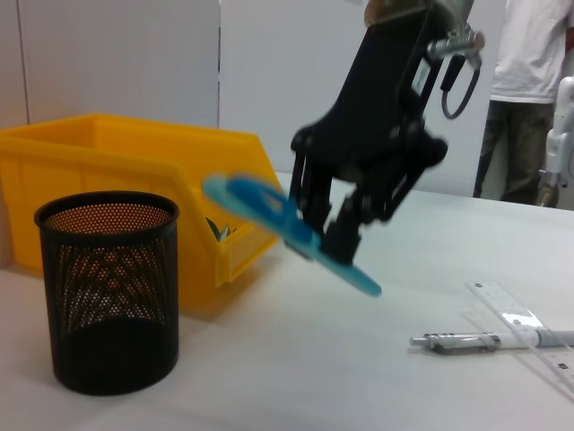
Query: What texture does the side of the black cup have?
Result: fine mesh with small holes
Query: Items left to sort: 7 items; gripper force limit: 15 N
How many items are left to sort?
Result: 7 items
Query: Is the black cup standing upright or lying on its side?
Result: The black cup is standing upright.
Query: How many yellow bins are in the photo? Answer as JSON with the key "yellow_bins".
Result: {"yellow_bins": 1}
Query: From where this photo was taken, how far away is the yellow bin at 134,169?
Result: 15.7 in
